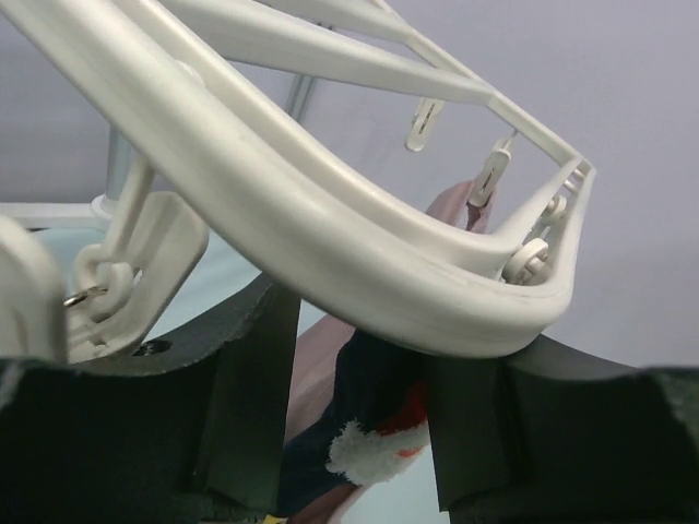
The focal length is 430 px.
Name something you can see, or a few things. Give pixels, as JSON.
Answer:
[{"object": "sock", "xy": [382, 382]}]

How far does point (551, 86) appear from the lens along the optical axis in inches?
24.48

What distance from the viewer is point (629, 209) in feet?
1.970

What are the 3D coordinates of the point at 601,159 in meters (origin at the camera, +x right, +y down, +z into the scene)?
(0.338, -0.103, 0.607)

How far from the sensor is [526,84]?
639 millimetres

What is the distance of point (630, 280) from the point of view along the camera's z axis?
0.620 metres

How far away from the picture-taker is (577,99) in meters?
0.607

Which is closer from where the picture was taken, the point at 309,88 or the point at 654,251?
the point at 654,251

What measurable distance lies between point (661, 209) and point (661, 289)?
0.114m

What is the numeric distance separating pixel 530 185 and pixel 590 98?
0.467ft

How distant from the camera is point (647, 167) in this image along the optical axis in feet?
1.900

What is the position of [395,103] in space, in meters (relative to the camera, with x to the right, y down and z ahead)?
(0.068, -0.231, 0.766)

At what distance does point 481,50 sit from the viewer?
0.664 metres

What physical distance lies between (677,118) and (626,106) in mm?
59

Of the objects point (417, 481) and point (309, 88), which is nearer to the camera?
point (417, 481)

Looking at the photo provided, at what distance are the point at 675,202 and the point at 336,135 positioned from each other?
1.835 ft

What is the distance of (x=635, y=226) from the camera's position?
23.67 inches
